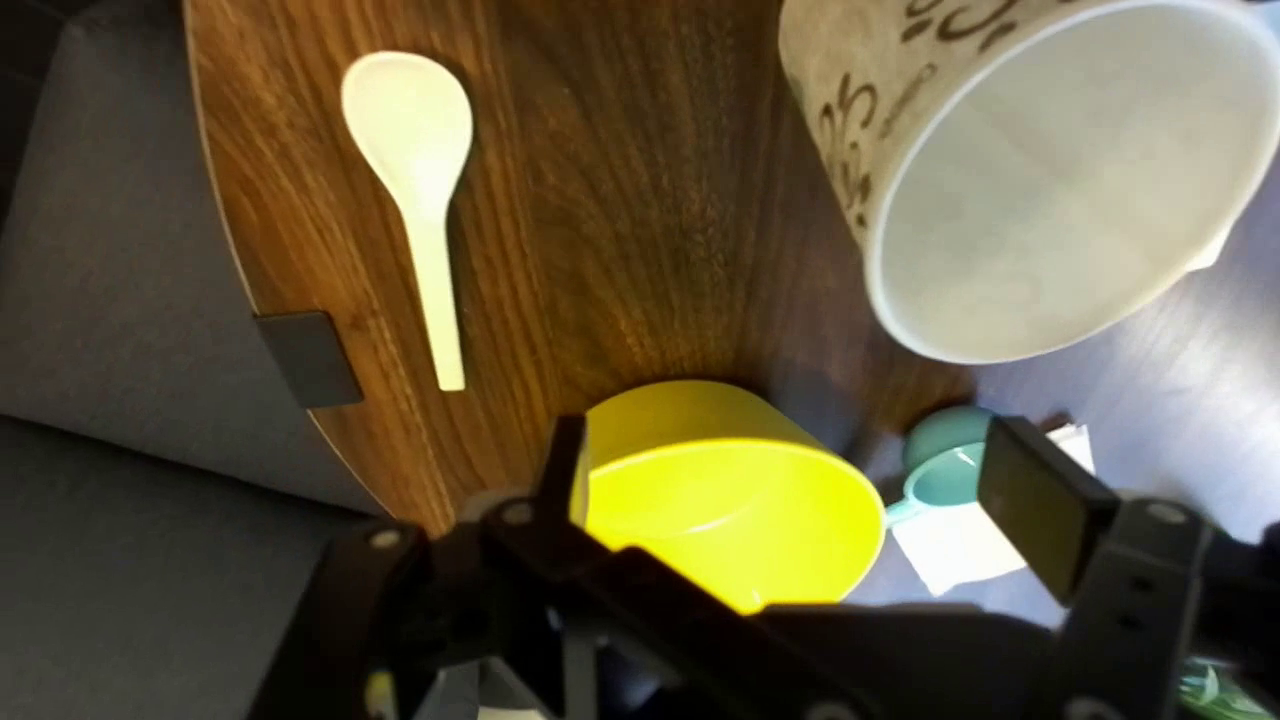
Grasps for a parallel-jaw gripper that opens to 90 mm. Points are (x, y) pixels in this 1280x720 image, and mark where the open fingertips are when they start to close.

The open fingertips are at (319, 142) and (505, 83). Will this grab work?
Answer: Yes

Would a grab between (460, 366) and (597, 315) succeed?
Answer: No

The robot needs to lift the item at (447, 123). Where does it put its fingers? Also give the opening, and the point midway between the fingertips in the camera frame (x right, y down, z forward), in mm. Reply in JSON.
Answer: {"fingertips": [[377, 234], [484, 221]], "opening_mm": 38, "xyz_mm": [-76, -48, 261]}

